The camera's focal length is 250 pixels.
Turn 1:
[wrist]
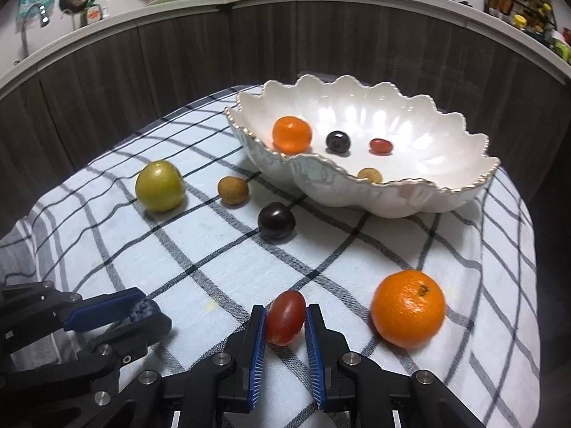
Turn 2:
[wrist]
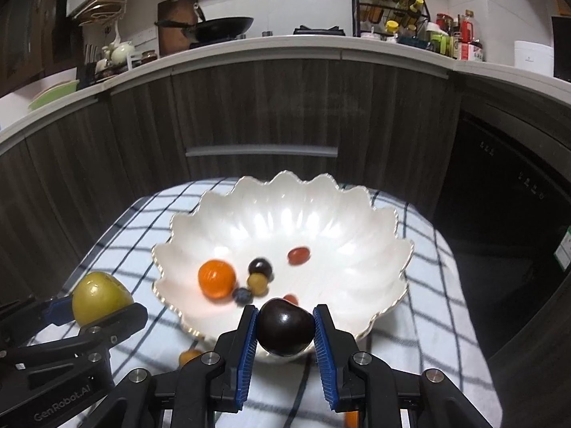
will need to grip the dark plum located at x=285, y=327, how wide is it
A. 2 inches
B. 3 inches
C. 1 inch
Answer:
C
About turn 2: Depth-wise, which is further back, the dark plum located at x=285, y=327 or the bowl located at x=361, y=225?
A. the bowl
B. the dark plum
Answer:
A
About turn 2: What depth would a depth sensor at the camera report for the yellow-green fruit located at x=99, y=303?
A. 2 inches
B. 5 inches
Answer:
B
